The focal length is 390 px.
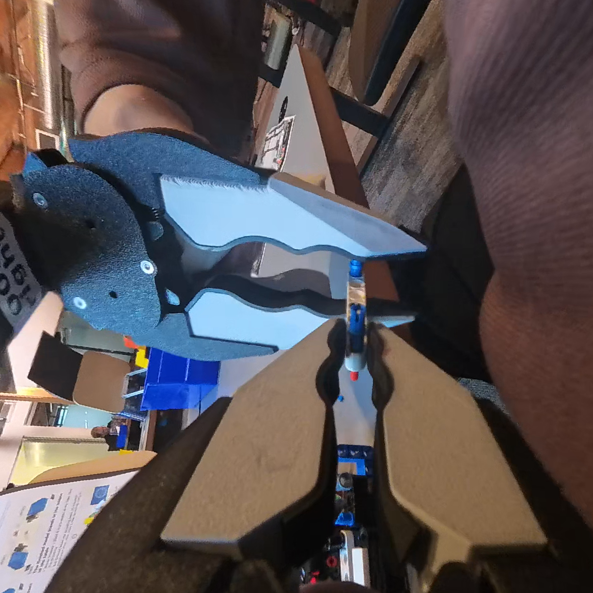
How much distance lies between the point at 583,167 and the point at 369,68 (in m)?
0.291

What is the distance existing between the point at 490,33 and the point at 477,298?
0.694ft

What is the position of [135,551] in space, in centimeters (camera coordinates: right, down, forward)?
(-2.6, 4.1, 6.2)

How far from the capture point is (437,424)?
80 millimetres

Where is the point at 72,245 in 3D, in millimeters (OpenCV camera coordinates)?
(-88, -18, 181)

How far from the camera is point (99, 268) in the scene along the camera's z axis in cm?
18.3

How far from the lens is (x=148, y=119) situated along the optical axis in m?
0.219

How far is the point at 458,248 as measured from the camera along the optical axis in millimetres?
277

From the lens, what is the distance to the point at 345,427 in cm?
22.7

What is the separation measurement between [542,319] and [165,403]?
2.719ft

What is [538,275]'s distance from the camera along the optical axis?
0.063 m

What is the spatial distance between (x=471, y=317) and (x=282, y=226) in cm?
15.8

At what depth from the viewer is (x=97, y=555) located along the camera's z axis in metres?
0.062

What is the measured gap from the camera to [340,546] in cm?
15.9

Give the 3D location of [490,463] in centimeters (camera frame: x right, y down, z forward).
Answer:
(3.9, 3.3, 6.8)

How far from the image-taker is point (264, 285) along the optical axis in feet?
0.656

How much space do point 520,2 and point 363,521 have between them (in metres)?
0.177
